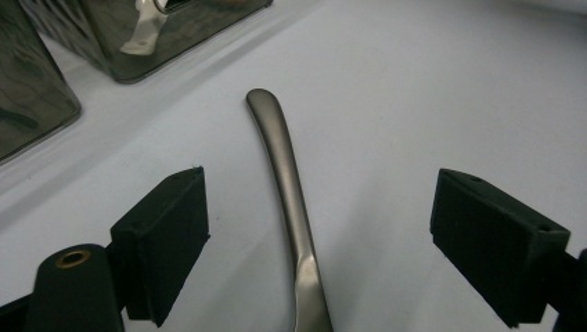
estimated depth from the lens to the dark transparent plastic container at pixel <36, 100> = 5.4 in
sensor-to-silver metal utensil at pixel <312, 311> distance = 4.5 in
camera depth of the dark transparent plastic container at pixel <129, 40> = 6.4 in
